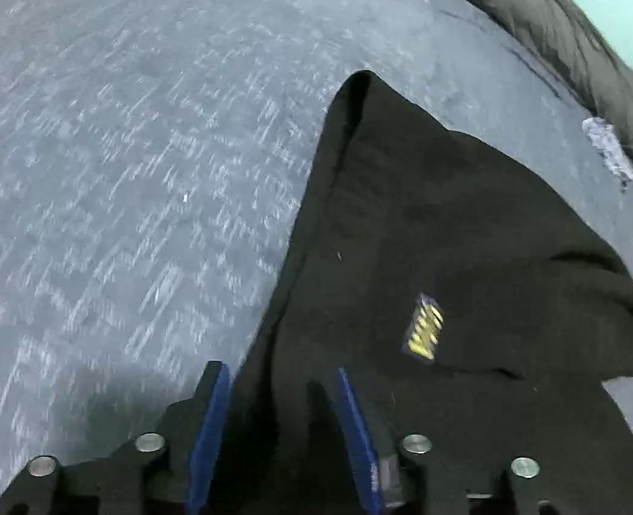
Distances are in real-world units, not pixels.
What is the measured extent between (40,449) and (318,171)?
0.730 feet

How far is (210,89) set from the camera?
23.9 centimetres

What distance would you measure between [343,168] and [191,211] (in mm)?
105

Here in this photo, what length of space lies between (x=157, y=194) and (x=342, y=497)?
0.602ft

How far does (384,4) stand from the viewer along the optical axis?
45.7 cm

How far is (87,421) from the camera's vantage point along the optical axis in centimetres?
12.8

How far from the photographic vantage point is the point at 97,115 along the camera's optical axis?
193 mm

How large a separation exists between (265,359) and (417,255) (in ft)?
0.401

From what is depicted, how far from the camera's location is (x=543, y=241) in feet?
0.883

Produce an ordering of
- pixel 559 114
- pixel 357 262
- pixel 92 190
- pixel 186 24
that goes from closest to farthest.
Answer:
pixel 92 190 < pixel 357 262 < pixel 186 24 < pixel 559 114

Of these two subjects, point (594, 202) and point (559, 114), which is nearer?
point (594, 202)

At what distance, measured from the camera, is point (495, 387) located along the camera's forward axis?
208 millimetres

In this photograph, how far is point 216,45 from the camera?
26.6 cm

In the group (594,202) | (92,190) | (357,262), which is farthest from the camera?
(594,202)

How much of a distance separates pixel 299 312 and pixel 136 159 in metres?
0.130

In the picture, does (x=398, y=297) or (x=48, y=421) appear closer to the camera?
(x=48, y=421)

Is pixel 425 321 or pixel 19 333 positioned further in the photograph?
pixel 425 321

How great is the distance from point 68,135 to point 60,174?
0.100 feet

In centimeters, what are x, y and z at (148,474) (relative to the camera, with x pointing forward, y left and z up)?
(6.3, 3.5, -4.7)

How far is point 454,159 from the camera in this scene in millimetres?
272

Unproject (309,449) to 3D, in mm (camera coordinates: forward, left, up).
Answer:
(153, 2, -87)

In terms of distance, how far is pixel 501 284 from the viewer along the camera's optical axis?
249 millimetres

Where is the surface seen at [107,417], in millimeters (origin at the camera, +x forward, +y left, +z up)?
(133, 91, -71)
